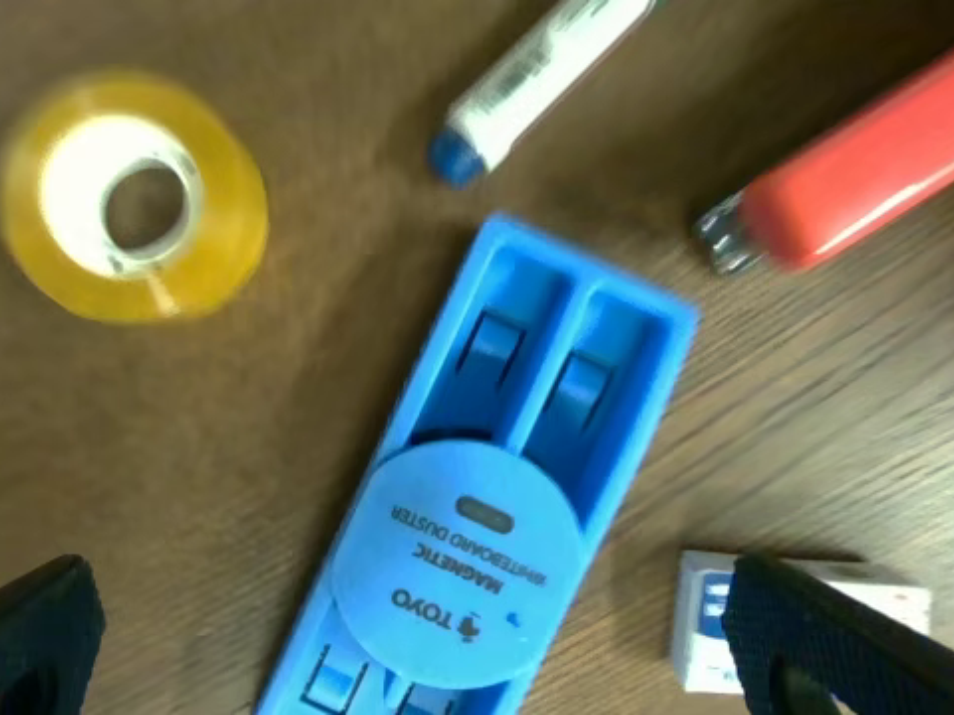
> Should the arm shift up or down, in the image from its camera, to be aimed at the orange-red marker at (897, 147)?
Up.
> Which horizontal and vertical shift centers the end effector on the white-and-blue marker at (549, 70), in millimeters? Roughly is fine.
Right by 29 millimeters / up by 67 millimeters.
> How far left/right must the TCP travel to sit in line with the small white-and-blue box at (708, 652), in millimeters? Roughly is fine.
Right by 67 millimeters.
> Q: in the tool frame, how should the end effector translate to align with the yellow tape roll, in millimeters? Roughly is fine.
Left by 71 millimeters / up by 38 millimeters.
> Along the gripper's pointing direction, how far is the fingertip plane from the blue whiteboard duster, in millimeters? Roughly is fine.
About 38 millimeters.
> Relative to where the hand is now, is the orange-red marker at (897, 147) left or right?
Right.
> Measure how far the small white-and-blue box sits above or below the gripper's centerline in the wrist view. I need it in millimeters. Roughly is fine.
Down by 53 millimeters.
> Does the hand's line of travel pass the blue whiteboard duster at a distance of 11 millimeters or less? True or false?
False.
